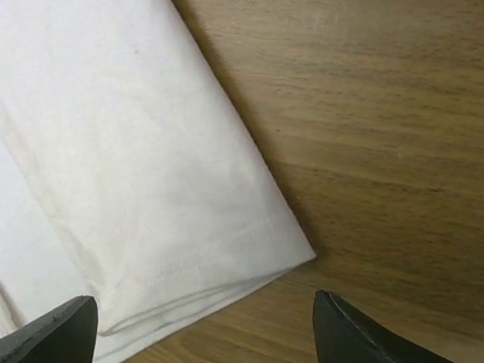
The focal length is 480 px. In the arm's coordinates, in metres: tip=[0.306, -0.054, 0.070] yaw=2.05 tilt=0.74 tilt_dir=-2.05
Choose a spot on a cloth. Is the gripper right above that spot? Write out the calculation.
Cloth: at (44, 147)
Spot straight below the gripper: (257, 264)
Error right in the image ~ -0.104 m
Error up in the image ~ 0.042 m
Image right, in the arm's axes = (cos(yaw), sin(yaw)) = (cos(2.05), sin(2.05)) = (-0.461, 0.887)
Image up, in the arm's axes = (-sin(yaw), cos(yaw)) = (-0.887, -0.461)
Move = error right * image right + error up * image up = -0.104 * (-0.461, 0.887) + 0.042 * (-0.887, -0.461) = (0.011, -0.112) m
Goal = tip + move = (0.306, -0.054) + (0.011, -0.112) = (0.317, -0.166) m
Length of the move = sqrt(0.011**2 + (-0.112)**2) = 0.113 m
Lined up (within 0.02 m)? 0.113 >= 0.02, so no
